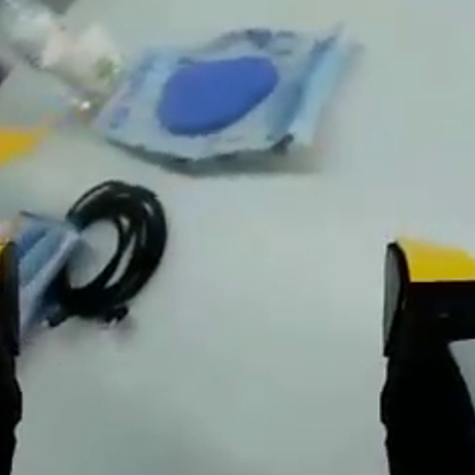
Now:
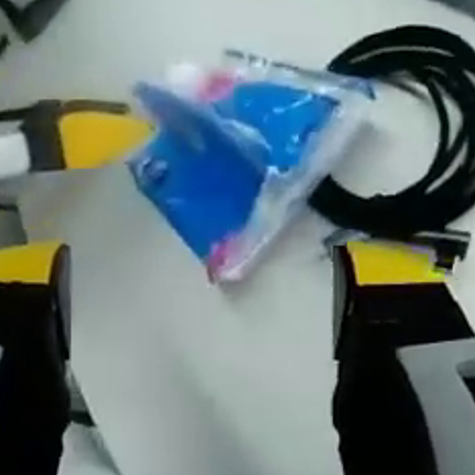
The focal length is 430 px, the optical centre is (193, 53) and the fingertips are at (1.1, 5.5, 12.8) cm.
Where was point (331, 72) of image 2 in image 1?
[68, 216]
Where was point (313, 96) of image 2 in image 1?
[53, 231]
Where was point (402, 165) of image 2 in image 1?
[94, 268]
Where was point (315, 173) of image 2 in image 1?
[40, 276]
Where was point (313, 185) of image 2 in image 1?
[41, 284]
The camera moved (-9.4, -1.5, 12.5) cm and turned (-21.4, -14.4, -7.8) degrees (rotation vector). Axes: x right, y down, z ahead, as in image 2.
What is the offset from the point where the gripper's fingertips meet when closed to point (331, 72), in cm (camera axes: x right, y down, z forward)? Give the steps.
Match in image 1: (68, 216)
Lens distortion: too large to triangulate
Depth by eye ≈ 21.5 cm
Right of the camera ≈ 7.2 cm
Down from the camera ≈ 1.0 cm
Offset = (right, down, depth) − fingertips = (7.2, 1.0, 21.5) − (1.1, 5.5, 12.8) = (6.1, -4.5, 8.7) cm
Between the fingers? no
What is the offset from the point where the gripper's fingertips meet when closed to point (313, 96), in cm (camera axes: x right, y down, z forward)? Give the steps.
Match in image 1: (53, 231)
Lens distortion: too large to triangulate
Depth by eye ≈ 19.7 cm
Right of the camera ≈ 5.7 cm
Down from the camera ≈ 2.0 cm
Offset = (right, down, depth) − fingertips = (5.7, 2.0, 19.7) − (1.1, 5.5, 12.8) = (4.6, -3.5, 6.9) cm
Between the fingers? no
